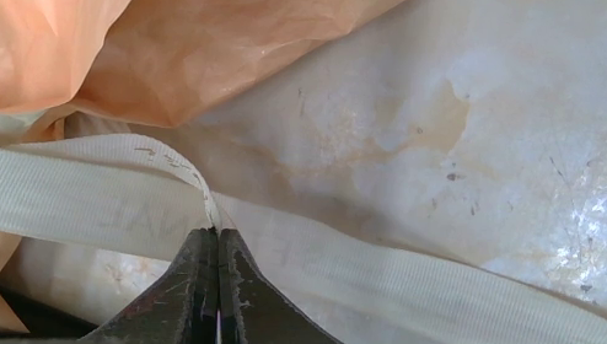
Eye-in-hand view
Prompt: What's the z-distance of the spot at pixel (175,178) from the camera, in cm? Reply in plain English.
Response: In camera coordinates, the spot at pixel (175,178) has a depth of 14.8 cm.

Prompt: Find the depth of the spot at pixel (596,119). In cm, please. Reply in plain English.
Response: The spot at pixel (596,119) is at a depth of 15.5 cm.

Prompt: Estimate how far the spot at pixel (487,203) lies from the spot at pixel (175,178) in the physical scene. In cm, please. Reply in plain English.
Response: A string stretched from the spot at pixel (175,178) to the spot at pixel (487,203) would measure 9.1 cm.

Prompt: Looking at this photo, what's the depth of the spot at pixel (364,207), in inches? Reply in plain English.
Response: The distance between the lens and the spot at pixel (364,207) is 6.8 in.

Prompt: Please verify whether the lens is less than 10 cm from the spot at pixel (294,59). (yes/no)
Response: no

